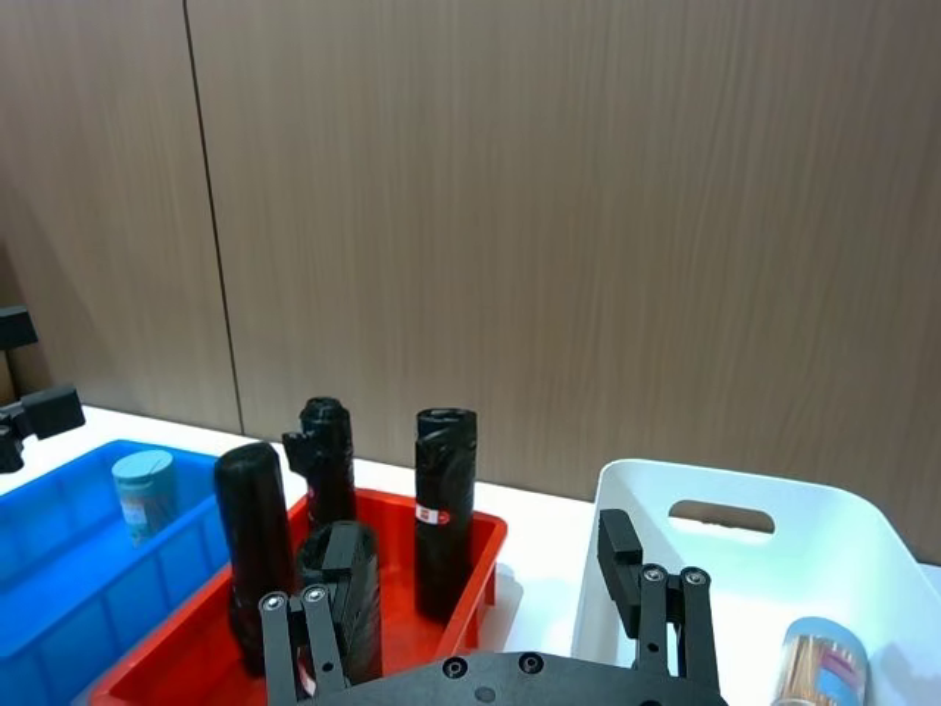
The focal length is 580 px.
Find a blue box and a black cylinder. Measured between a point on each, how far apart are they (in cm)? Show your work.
Blue box: pixel (90, 606), depth ≈ 38.1 cm
Black cylinder: pixel (446, 441), depth ≈ 41.2 cm
Difference across the image ≈ 25.8 cm
Depth difference = 41.2 - 38.1 = 3.1 cm
Straight-line distance = sqrt(difference across the image^2 + depth difference^2) = sqrt(25.8^2 + 3.1^2) = 26.0 cm
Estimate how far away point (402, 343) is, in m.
0.628
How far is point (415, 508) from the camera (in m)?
0.437
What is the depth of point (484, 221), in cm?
55.6
